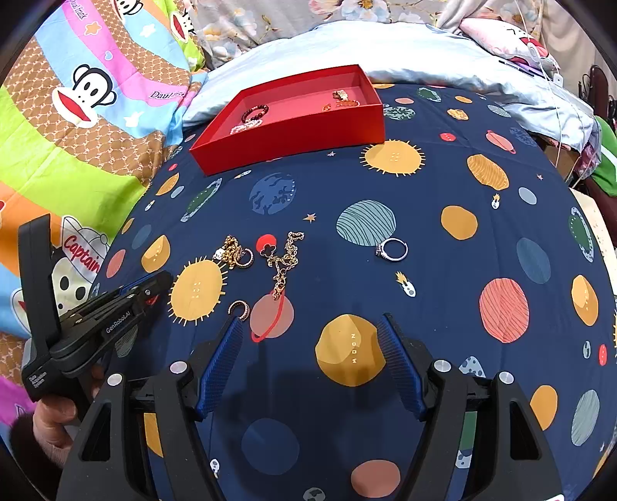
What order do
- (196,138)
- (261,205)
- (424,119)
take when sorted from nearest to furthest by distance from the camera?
1. (261,205)
2. (424,119)
3. (196,138)

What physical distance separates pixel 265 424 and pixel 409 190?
218 mm

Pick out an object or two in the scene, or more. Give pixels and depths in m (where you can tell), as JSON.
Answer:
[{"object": "silver ring", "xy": [391, 248]}, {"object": "dark bead bracelet", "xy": [254, 113]}, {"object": "small hoop earring", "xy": [239, 308]}, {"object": "red box", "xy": [292, 142], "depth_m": 0.249}, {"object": "black clover", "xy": [268, 251], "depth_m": 0.200}, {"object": "gold chain", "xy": [231, 251]}]

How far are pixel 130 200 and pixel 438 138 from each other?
19.80 inches

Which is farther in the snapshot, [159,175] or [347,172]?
[159,175]

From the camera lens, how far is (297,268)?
0.607 ft

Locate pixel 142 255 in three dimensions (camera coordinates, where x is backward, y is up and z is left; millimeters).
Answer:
(-248, 5, 211)

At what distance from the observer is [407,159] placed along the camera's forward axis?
0.720 feet

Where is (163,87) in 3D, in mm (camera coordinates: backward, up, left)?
(-469, 511, 434)

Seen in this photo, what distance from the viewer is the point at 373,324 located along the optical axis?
14.8 centimetres

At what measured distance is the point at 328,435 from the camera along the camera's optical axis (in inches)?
4.56

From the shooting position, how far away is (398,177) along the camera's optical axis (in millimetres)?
209

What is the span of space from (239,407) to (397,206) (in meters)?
0.199

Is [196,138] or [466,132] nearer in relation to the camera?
[466,132]

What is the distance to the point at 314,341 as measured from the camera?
152mm

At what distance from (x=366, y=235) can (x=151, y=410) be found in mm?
177

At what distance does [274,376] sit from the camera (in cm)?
14.5

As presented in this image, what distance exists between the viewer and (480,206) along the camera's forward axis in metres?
0.170
